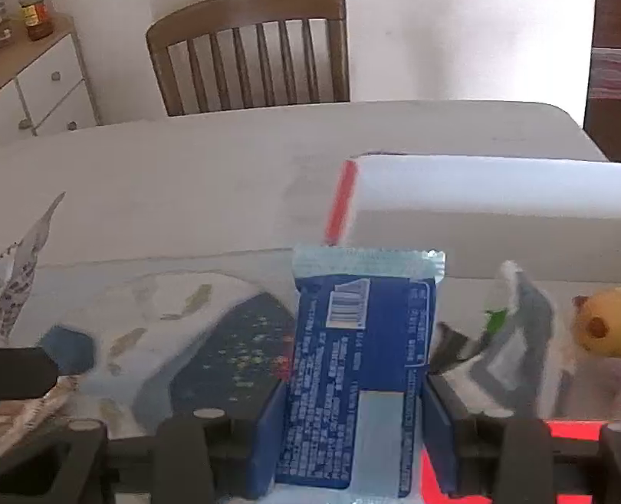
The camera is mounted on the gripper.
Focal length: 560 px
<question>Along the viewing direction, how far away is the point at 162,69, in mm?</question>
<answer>Approx. 1220 millimeters.</answer>
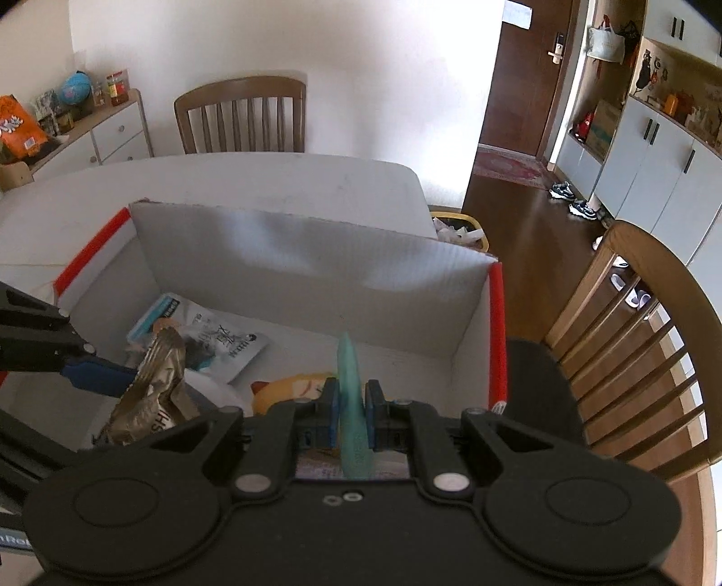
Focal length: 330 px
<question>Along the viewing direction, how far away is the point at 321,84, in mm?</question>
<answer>Approx. 948 millimeters.</answer>
